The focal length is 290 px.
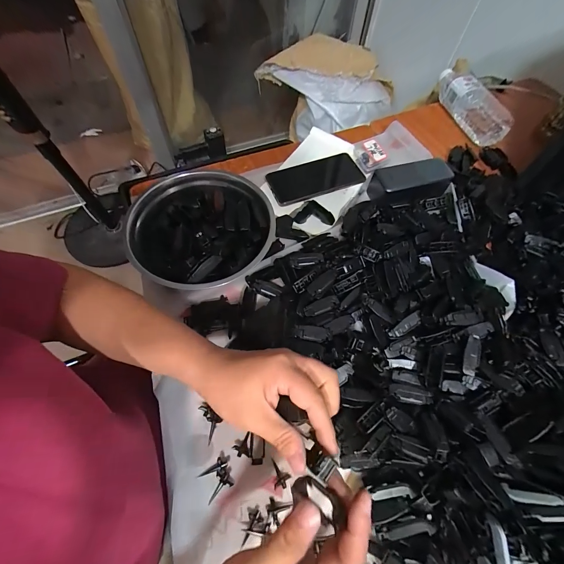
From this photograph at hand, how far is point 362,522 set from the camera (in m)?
0.173

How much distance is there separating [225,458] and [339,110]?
1.128m

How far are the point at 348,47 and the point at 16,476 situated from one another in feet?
4.148

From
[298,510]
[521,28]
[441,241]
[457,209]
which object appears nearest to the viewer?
[298,510]

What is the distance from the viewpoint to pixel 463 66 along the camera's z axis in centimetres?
68.6

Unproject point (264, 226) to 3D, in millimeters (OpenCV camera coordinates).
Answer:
(-24, -79, 408)

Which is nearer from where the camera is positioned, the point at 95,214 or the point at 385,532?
the point at 385,532

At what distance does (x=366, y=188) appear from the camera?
0.510 m

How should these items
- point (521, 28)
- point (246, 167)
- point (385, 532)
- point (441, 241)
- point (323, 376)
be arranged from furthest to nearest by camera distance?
point (521, 28) > point (246, 167) > point (441, 241) > point (385, 532) > point (323, 376)

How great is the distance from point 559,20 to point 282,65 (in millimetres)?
806

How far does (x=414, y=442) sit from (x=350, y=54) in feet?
3.863

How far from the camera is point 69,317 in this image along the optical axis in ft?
0.898

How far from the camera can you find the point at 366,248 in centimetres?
40.1

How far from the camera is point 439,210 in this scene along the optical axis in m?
0.469

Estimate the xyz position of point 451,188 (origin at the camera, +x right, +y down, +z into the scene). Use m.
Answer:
(0.291, -0.161, 0.494)

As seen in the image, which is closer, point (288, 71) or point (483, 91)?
point (483, 91)

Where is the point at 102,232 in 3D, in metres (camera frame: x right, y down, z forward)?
(-0.693, -0.192, 1.113)

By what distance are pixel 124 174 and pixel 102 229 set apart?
0.256 meters

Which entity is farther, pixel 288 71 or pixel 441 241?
pixel 288 71

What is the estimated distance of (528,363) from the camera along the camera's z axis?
34.6 cm

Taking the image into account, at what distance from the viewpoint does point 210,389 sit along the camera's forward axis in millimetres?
237

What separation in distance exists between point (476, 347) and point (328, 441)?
235mm

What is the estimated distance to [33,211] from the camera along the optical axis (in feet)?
3.664
